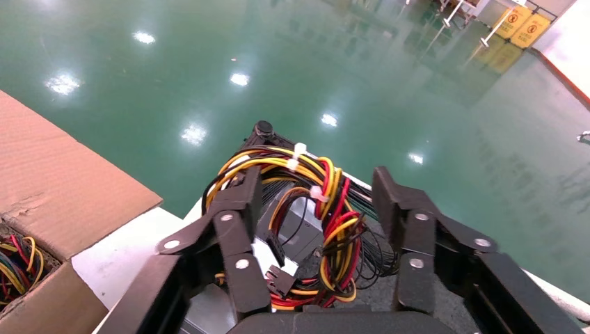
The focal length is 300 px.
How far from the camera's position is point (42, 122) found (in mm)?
379

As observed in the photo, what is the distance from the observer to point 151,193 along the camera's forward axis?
0.383 metres

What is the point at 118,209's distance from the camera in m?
0.337

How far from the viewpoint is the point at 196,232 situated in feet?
0.356

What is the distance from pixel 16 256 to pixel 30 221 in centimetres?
3.2

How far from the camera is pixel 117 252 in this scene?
1.003ft

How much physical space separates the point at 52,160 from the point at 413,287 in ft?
1.342

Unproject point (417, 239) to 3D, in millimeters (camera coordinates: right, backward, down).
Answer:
(41, -103, 24)

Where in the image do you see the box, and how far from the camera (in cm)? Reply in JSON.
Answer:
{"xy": [49, 187], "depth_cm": 31.5}

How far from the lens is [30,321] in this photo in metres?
0.237

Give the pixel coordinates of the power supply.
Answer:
(296,233)

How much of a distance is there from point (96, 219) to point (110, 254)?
4.2cm

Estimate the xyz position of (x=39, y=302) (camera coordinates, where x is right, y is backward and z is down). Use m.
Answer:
(-0.209, -0.243, 0.107)

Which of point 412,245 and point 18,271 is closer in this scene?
point 412,245

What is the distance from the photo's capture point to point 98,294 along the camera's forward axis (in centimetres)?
27.5

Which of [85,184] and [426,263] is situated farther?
[85,184]

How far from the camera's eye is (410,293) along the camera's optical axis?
81mm

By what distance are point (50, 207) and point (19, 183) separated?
0.138 feet

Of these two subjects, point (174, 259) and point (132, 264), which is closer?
point (174, 259)
